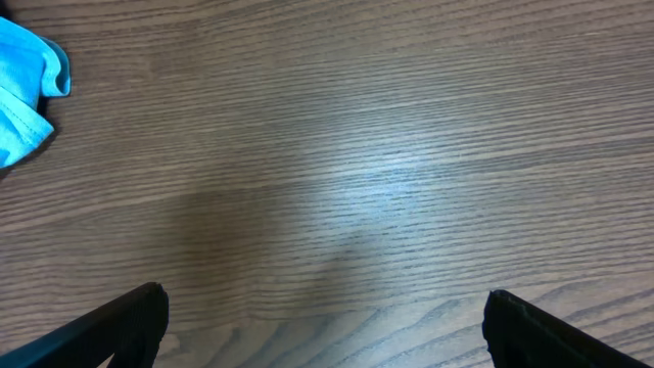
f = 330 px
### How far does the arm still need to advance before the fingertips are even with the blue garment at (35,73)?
Roughly 144 mm.

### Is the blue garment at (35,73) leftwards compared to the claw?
Yep.

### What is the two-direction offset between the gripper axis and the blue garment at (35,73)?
Left: 183 mm, up: 44 mm.

